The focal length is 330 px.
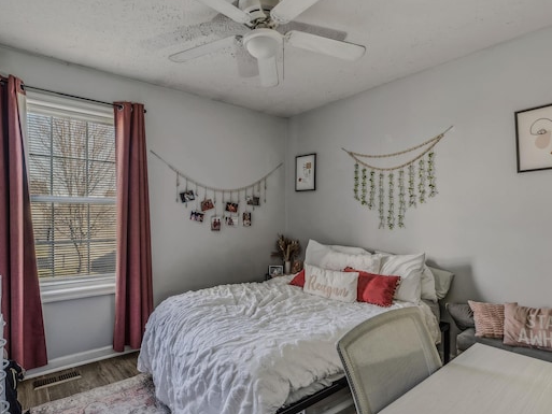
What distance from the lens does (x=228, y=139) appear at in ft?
11.9

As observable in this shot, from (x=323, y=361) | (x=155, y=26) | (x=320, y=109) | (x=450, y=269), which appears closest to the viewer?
(x=323, y=361)

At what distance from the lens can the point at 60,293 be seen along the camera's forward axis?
256cm

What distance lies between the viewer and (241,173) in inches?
146

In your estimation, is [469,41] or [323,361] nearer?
[323,361]

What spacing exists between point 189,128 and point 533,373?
3133 mm

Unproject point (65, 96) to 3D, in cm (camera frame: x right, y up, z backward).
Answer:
(-169, 88, -261)

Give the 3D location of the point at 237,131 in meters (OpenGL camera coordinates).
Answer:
(-0.44, 0.84, -3.70)

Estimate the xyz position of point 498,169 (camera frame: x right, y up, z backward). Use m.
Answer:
(1.62, 0.27, -2.44)

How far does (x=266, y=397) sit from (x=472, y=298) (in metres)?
1.91

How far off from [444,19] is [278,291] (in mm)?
2254

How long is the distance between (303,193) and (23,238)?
2714 mm

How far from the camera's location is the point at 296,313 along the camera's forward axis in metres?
2.27

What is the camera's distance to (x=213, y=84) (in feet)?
10.1

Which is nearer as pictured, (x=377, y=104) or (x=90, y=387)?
(x=90, y=387)

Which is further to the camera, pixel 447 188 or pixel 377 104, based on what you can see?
pixel 377 104

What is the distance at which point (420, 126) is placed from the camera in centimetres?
290

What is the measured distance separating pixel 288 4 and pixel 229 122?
2.15 m

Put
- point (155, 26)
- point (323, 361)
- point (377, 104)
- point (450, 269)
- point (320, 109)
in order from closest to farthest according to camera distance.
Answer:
point (323, 361) → point (155, 26) → point (450, 269) → point (377, 104) → point (320, 109)

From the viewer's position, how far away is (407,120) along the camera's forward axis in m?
2.99

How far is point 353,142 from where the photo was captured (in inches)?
135

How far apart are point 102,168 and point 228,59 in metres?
1.45

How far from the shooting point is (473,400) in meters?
1.02
